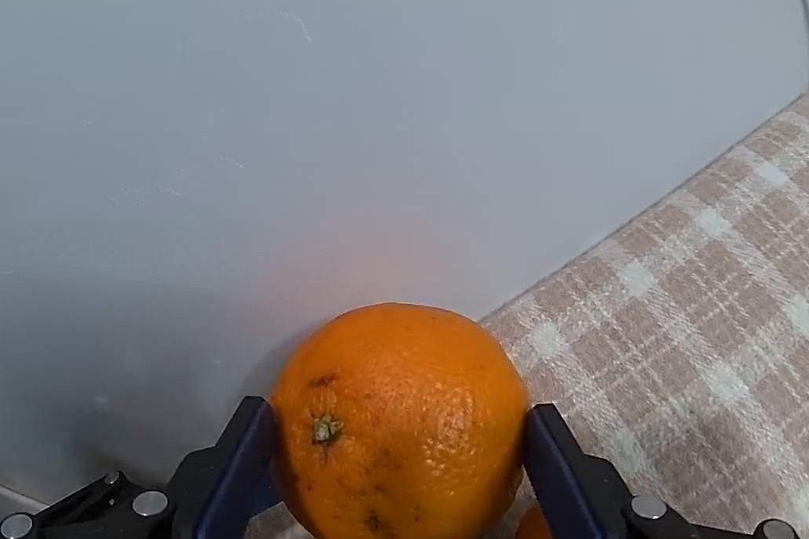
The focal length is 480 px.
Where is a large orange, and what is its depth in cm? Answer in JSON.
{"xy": [402, 432], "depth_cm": 9.8}
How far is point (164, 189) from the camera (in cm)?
11.1
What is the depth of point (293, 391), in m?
0.111
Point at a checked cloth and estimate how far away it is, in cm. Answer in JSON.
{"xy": [781, 341], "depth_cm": 11.3}
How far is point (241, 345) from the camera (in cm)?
15.6
